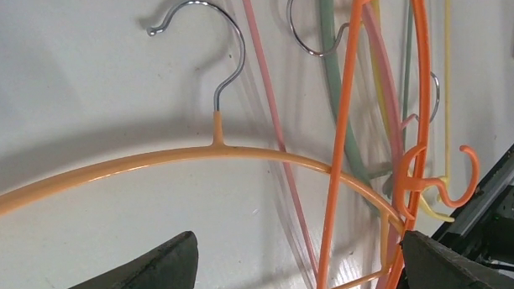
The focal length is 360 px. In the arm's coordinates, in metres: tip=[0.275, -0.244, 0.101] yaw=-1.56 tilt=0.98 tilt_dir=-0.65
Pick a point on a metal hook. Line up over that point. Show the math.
Metal hook: at (157, 29)
Where the gripper would land: (197, 206)
Offset right in the picture: about -0.019 m
Offset up in the picture: about 0.097 m
Picture right, in the arm's axes = (cos(yaw), sin(yaw)) = (cos(-1.56), sin(-1.56)) = (0.011, -1.000)
Picture up, in the arm's axes = (-sin(yaw), cos(yaw)) = (1.000, 0.011)
Move = offset right * picture right + offset up * picture up = -0.019 * (0.011, -1.000) + 0.097 * (1.000, 0.011) = (0.097, 0.020) m
Goal = tip + move = (0.275, -0.244) + (0.097, 0.020) = (0.372, -0.224) m
Length of the move = sqrt(0.097^2 + 0.020^2) = 0.099 m
Already lined up (within 0.02 m)? 0.099 >= 0.02, so no
